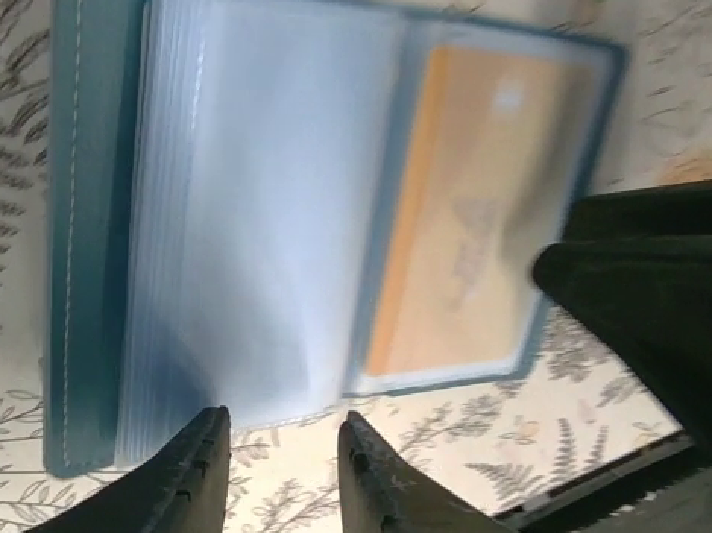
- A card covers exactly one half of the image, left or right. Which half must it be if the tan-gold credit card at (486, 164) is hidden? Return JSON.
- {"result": "right"}
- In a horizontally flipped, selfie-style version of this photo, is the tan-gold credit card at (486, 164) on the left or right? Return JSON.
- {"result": "left"}
